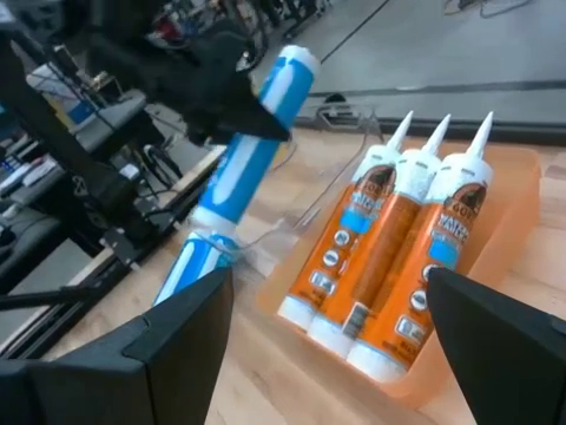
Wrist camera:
distance to pixel (467, 31) minus distance to pixel (211, 50): 88.2 in
lens-to-pixel (497, 58) distance: 84.8 in
d(pixel (347, 34), pixel (414, 406)): 152.1 in
camera-to-pixel (413, 266) distance: 12.3 in
pixel (414, 406) depth value: 11.8 in
pixel (497, 58)–pixel (413, 266) distance: 92.9 in
point-to-point distance pixel (467, 31)–pixel (276, 281): 111.3 in
viewer distance to pixel (347, 34): 143.1 in
